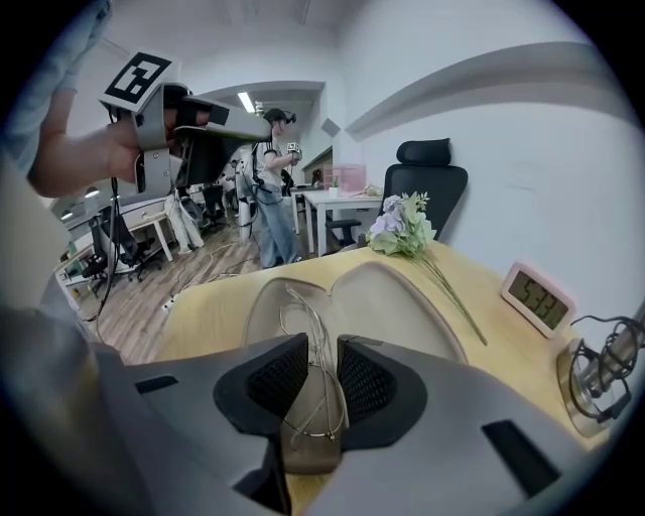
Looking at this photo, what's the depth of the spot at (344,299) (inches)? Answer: 6.7 inches or so.
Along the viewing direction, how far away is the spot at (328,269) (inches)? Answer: It's roughly 10.1 inches from the lens.
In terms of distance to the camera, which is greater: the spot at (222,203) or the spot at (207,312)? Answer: The more distant is the spot at (222,203).
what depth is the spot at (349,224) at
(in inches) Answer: Roughly 35.7 inches from the viewpoint.
